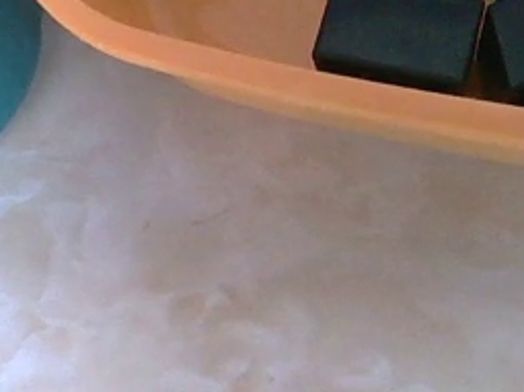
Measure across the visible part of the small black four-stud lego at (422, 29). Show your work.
Real size ≈ 3.1 cm
Edge pixels: (326, 13), (476, 39)
Size in pixels = √((476 − 326)² + (39 − 13)²) = 152 px
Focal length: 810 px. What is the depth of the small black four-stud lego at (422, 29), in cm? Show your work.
Distance from the camera = focal length × real size / size in pixels = 810 × 3.1 / 152 = 16.5 cm
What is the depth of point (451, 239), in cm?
18.6
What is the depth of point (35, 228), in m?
0.217
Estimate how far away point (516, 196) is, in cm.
18.5
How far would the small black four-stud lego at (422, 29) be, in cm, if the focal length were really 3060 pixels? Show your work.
Distance from the camera = focal length × real size / size in pixels = 3060 × 3.1 / 152 = 62.4 cm
